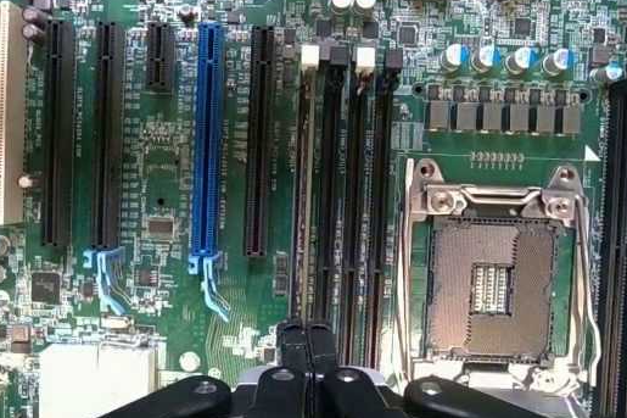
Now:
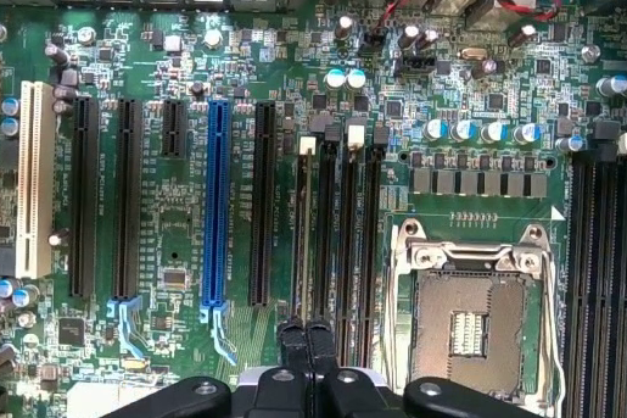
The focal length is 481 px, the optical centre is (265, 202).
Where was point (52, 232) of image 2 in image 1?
[23, 174]
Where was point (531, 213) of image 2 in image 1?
[562, 153]
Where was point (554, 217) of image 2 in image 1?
[588, 158]
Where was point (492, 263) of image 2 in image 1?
[518, 209]
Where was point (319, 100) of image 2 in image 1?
[323, 26]
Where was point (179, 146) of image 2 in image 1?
[165, 76]
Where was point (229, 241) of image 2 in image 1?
[222, 185]
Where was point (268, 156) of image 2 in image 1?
[266, 87]
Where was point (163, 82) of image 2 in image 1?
[148, 6]
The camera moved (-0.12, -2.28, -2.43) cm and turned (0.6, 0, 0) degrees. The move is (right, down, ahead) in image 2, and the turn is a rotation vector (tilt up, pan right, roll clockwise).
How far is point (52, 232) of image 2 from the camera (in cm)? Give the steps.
Same point in image 1: (23, 174)
Lens distortion: small
Corrected for the turn = (23, 174) rotated by (-0.6, 0, 0) degrees = (23, 179)
Parallax in y = 179 − 232 = -53 px
Pixels from centre = 179 − 202 = -23 px
Depth = (focal length × move down − pixels from centre × move ahead) / parallax = (481 × (-2.28) − (-23) × (-2.43)) / (-53) = (-1096.68 − 55.89) / (-53) = -1152.57 / (-53) = 21.7 cm
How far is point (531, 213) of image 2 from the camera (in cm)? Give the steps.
Same point in image 1: (562, 153)
Lens distortion: small
Corrected for the turn = (562, 153) rotated by (-0.6, 0, 0) degrees = (562, 158)
Parallax in y = 158 − 213 = -55 px
Pixels from centre = 158 − 202 = -44 px
Depth = (focal length × move down − pixels from centre × move ahead) / parallax = (481 × (-2.28) − (-44) × (-2.43)) / (-55) = (-1096.68 − 106.92) / (-55) = -1203.6 / (-55) = 21.9 cm
